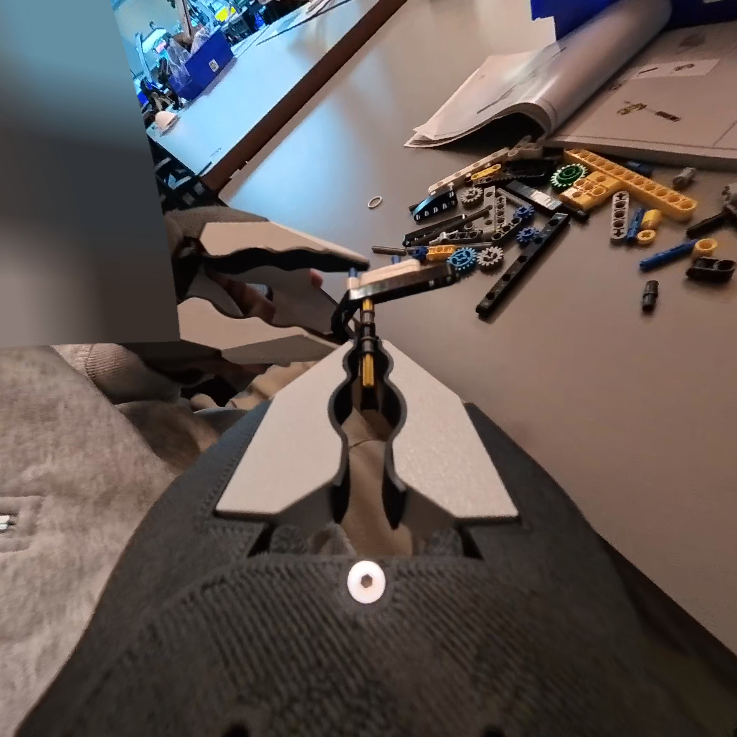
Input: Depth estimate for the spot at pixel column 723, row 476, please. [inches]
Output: Close to 5 inches.
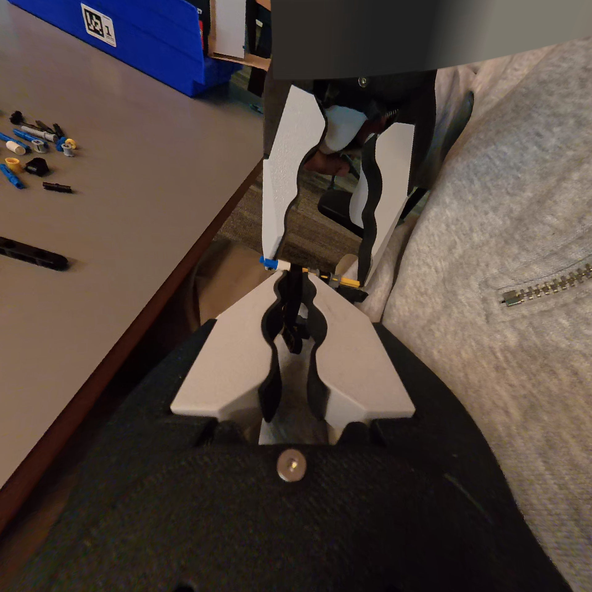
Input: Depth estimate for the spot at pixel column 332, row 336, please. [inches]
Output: Close to 3 inches.
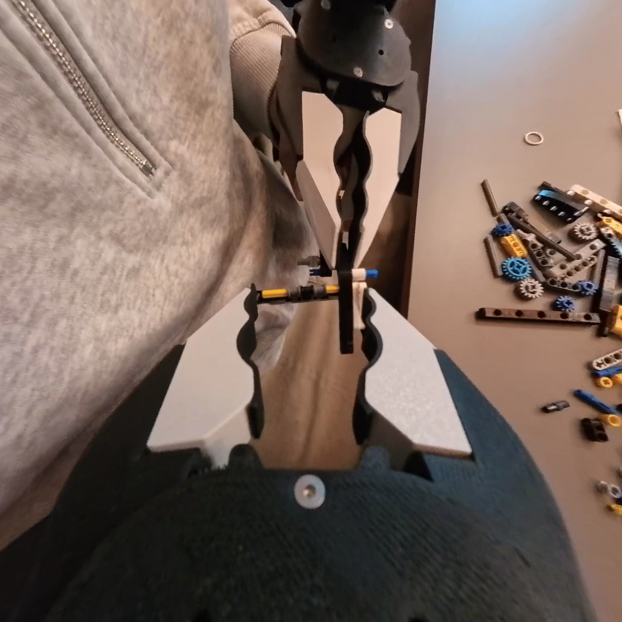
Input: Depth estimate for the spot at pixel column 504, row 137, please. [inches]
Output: Close to 11 inches.
